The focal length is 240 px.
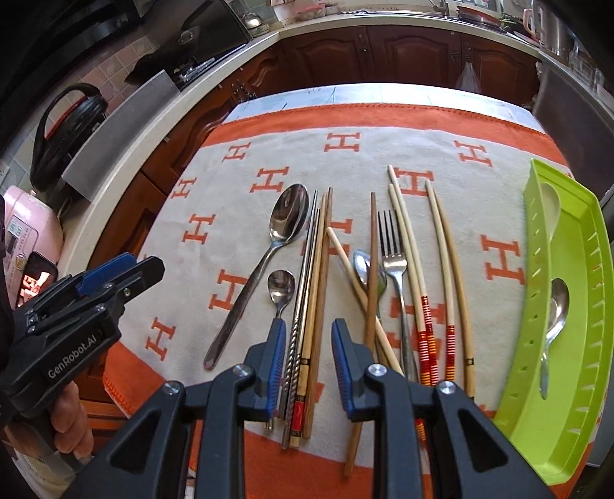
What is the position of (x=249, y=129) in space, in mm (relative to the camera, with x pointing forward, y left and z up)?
(362, 105, 243)

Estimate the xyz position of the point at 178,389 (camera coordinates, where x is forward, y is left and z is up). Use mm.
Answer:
(64, 45, -44)

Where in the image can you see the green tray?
(572,346)

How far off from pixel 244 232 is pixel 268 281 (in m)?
0.075

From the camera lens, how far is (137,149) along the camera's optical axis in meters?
0.315

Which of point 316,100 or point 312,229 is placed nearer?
point 312,229

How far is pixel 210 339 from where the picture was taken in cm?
21.1

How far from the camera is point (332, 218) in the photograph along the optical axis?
0.229 meters

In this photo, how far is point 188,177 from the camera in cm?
35.2

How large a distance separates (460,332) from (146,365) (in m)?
0.332

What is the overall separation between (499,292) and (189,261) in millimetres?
330

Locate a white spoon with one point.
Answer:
(551, 207)

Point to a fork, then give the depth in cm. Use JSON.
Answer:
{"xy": [393, 261], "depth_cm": 19.1}

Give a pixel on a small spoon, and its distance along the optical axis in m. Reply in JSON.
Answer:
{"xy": [281, 286], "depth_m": 0.209}

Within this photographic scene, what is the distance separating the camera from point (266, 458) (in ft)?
0.484

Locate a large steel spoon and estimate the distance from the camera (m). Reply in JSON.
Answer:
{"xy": [269, 253], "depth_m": 0.229}

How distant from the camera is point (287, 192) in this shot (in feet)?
0.756

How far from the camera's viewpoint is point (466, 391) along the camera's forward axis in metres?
0.127

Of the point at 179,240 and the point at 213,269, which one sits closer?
the point at 213,269

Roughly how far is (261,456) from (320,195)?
265 mm

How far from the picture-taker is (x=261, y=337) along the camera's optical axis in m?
0.198
